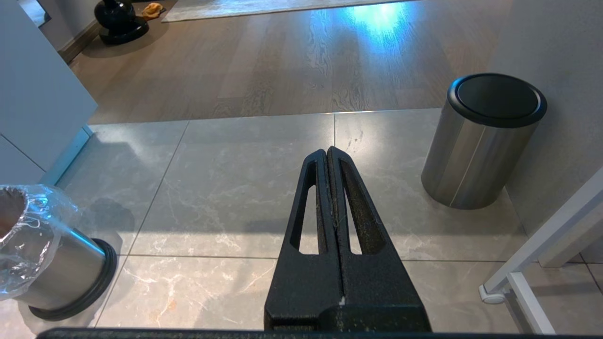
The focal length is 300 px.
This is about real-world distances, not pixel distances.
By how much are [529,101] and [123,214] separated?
1133 millimetres

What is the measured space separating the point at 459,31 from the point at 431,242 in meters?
1.146

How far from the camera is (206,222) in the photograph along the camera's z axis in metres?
0.888

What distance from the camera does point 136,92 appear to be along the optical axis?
1371 mm

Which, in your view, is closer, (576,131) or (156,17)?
(576,131)

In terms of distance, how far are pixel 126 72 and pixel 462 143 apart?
155.9cm

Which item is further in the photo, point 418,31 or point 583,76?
point 418,31

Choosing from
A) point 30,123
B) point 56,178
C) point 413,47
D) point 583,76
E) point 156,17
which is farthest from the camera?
point 156,17

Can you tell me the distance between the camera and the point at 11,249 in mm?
580

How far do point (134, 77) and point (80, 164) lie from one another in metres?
0.557

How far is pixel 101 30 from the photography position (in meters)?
1.759

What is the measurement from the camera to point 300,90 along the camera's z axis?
1.254 metres

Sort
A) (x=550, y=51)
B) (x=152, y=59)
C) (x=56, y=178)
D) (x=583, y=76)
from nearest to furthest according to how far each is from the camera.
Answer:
(x=583, y=76) < (x=550, y=51) < (x=56, y=178) < (x=152, y=59)

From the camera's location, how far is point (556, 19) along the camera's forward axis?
0.644m

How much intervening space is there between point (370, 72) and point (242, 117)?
1.883 ft

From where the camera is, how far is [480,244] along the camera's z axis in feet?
2.485

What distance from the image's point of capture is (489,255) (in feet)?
2.414

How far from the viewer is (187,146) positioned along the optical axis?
1.106m

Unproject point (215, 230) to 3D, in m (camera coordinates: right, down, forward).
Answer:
(-0.253, 0.169, 0.868)

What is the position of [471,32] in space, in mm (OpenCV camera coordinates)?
(790, -659, 1415)

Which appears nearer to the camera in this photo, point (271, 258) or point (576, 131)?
point (576, 131)

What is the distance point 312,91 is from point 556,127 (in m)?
0.817

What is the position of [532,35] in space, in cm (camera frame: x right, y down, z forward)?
(54.8, -32.8, 71.9)
